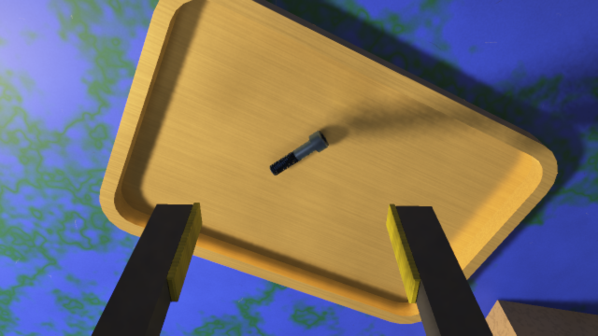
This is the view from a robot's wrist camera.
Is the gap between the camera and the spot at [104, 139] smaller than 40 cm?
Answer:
Yes
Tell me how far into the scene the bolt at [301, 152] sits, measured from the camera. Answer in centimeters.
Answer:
19.8
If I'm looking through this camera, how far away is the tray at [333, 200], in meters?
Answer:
0.220
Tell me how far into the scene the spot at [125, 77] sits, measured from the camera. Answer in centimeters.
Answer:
18.9
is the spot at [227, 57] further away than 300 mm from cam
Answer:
No
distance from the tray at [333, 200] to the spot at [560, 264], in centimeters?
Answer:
14.3
